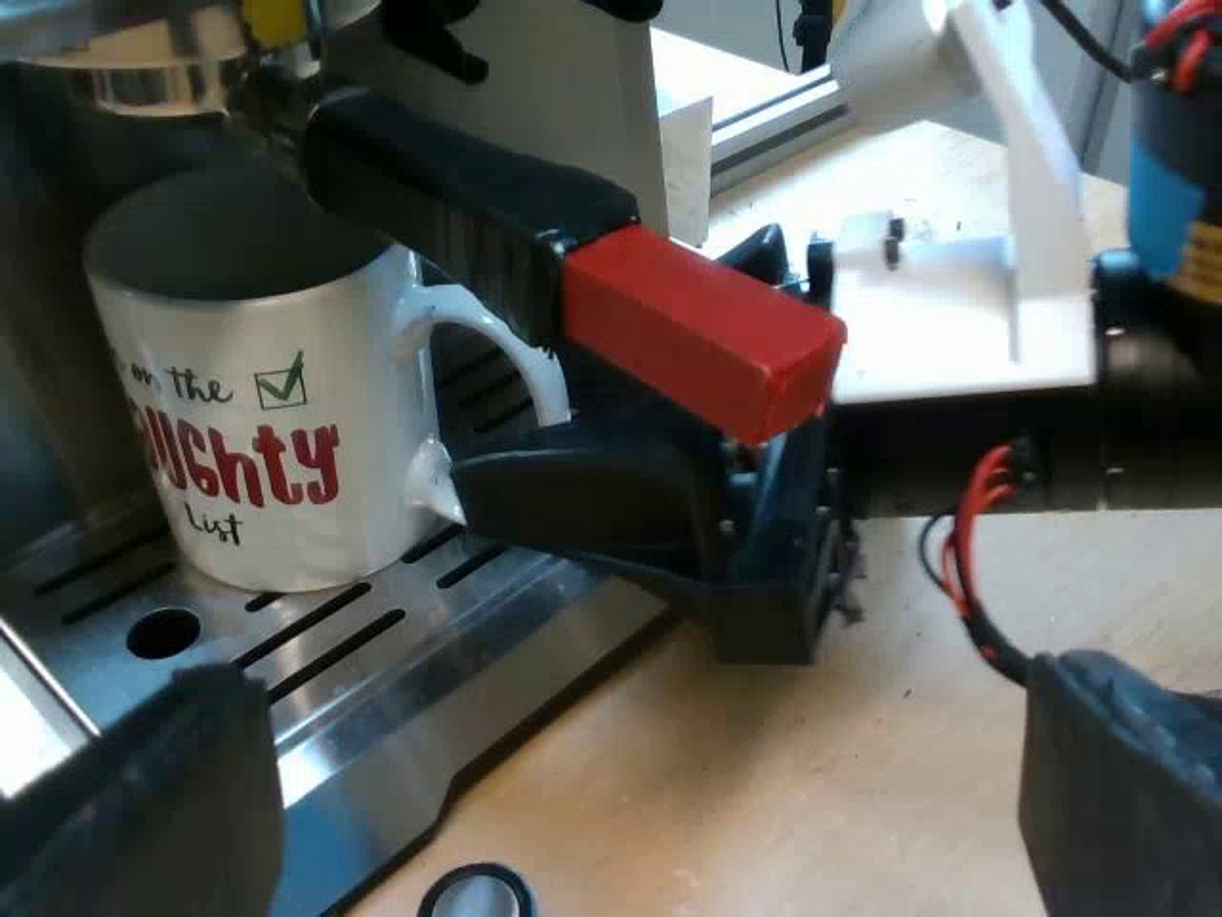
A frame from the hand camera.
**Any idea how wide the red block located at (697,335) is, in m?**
0.024 metres

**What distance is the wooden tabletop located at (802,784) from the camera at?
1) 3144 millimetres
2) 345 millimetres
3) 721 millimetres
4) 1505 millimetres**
2

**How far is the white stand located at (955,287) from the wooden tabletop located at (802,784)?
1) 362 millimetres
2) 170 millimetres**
2

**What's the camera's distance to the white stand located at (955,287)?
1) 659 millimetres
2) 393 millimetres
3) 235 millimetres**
3

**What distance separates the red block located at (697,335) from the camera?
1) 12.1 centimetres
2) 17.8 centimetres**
2

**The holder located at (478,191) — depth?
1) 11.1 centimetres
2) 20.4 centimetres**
2

